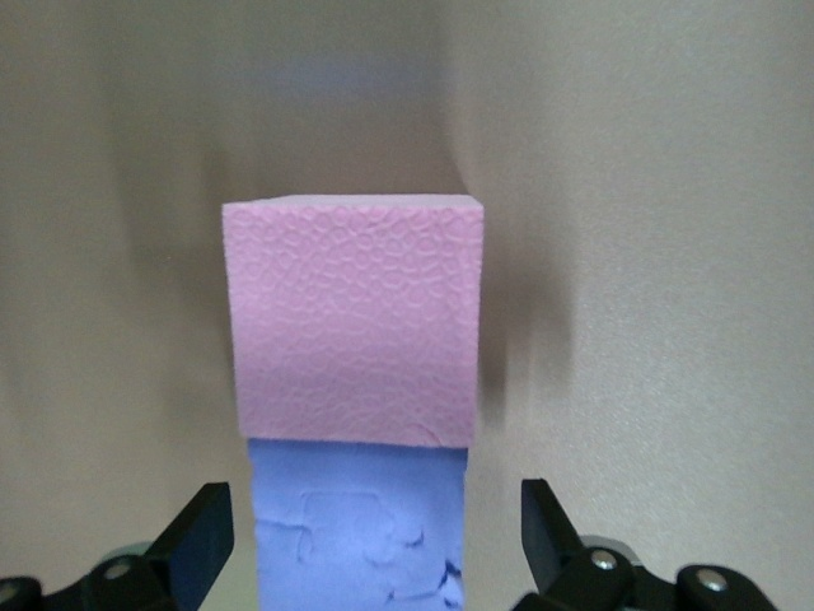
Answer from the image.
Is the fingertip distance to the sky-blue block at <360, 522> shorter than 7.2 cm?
yes
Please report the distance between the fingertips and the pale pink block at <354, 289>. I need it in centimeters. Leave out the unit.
7.9
